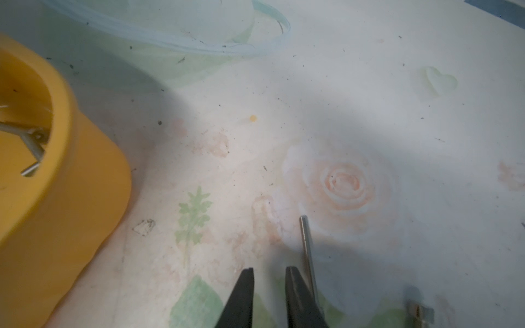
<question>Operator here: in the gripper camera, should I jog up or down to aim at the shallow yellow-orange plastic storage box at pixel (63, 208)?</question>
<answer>up</answer>
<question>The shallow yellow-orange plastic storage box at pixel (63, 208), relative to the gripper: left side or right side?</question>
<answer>left</answer>
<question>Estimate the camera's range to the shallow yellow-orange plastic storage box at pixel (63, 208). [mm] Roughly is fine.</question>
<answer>73 millimetres</answer>
